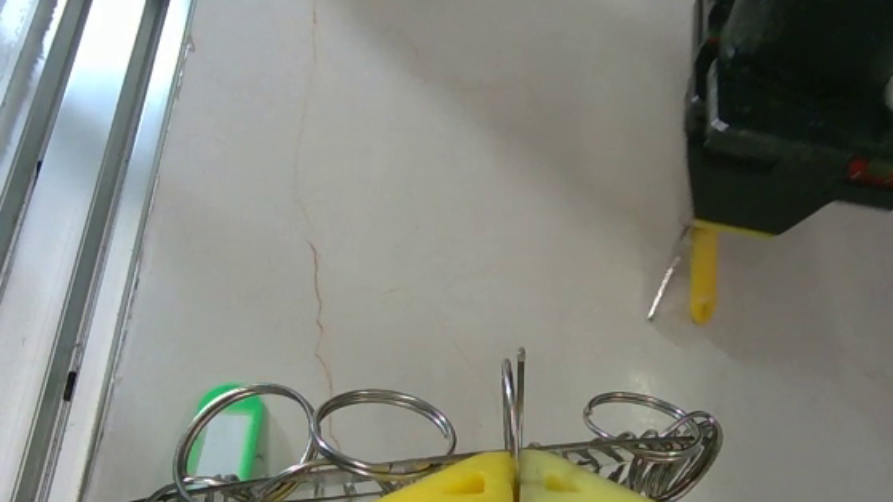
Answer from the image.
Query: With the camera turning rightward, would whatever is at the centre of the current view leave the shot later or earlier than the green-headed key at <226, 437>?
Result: later
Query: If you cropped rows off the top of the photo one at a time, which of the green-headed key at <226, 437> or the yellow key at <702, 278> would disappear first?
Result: the yellow key
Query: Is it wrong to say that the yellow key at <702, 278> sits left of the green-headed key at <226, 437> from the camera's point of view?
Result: yes
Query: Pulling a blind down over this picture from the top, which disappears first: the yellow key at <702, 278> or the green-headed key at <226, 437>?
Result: the yellow key
